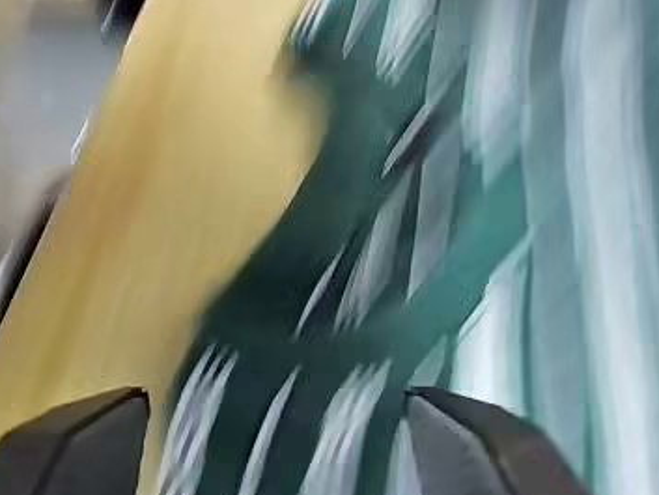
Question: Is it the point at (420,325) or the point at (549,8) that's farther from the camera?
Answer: point at (549,8)

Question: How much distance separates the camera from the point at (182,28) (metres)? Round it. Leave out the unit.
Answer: 0.27

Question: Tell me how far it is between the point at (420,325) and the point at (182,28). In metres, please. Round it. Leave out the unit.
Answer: 0.18

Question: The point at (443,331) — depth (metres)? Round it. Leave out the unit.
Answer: 0.17

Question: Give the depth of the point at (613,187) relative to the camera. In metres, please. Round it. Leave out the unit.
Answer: 0.22

